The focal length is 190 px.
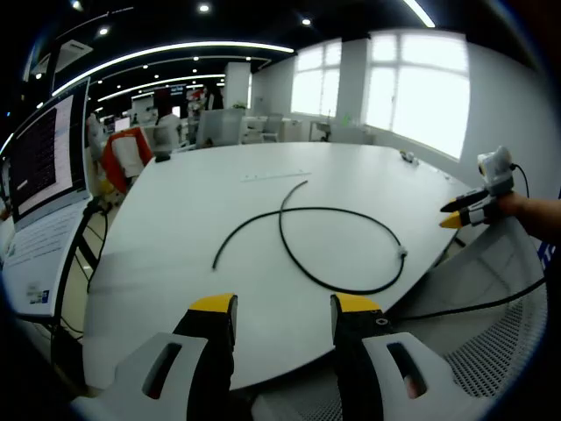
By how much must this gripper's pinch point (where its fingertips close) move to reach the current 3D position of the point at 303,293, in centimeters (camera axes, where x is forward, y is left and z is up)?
(13.1, -2.7, -5.7)

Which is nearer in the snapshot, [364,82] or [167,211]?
[167,211]

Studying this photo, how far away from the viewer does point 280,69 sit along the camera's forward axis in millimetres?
3703

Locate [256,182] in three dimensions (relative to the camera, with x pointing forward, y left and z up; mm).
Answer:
(454, 65, 74)

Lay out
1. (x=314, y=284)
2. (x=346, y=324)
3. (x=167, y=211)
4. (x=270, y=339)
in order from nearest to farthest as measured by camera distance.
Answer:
(x=346, y=324) < (x=270, y=339) < (x=314, y=284) < (x=167, y=211)

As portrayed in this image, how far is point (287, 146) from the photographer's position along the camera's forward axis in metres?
0.657

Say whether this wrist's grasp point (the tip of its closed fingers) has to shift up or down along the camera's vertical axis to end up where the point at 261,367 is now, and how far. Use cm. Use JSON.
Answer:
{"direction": "down", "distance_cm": 12.6}

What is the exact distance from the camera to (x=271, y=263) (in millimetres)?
283

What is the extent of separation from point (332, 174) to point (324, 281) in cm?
33.4

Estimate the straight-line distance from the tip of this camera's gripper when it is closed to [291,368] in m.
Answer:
0.137

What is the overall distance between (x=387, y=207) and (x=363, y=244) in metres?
0.161

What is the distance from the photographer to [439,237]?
341 millimetres

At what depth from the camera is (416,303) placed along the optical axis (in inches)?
8.70

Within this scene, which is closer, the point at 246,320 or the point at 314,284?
the point at 246,320

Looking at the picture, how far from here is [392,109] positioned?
2008 mm

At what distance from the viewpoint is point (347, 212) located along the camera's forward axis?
0.387m

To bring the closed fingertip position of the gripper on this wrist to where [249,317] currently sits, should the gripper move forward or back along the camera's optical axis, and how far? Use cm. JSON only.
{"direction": "forward", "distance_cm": 9.8}

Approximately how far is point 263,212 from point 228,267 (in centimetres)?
14.0

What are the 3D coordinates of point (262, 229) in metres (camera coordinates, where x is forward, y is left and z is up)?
(0.337, 0.037, -0.031)

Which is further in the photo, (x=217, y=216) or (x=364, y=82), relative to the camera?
(x=364, y=82)

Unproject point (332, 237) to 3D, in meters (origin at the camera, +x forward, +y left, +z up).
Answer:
(0.332, -0.092, -0.045)

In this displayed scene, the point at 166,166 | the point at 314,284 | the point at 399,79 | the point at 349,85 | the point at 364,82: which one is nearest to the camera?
the point at 314,284

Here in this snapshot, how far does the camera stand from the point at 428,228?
0.362 meters

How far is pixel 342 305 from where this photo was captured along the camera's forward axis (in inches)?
3.38

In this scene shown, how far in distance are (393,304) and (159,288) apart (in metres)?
0.367

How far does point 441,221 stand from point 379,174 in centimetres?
26.1

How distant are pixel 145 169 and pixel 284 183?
0.486 m
